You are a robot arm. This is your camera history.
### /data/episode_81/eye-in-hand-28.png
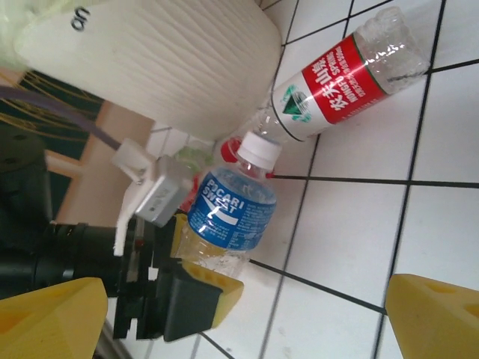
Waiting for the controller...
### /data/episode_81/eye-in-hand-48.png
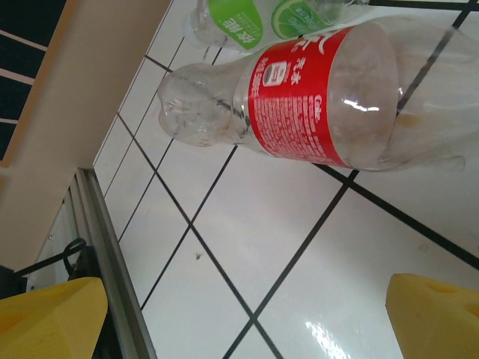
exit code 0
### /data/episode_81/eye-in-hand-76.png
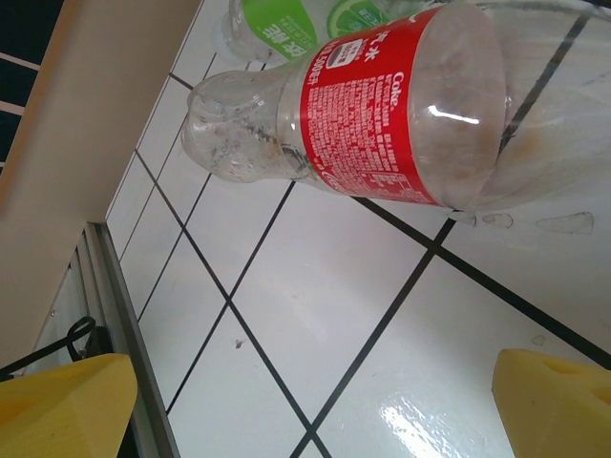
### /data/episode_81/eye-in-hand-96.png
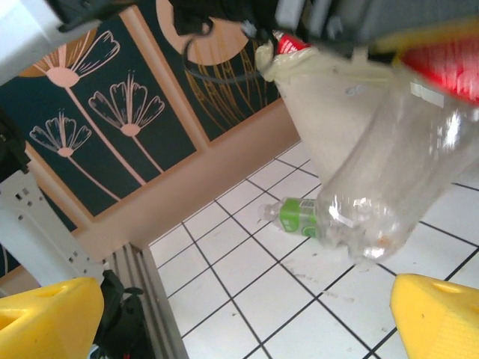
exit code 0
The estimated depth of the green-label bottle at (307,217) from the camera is 49 centimeters.
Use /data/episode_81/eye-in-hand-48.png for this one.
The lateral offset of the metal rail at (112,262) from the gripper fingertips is 15 centimeters left.
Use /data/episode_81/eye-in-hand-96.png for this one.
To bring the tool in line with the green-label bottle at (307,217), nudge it right.
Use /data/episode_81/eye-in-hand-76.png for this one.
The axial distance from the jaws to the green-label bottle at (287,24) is 15 centimeters.
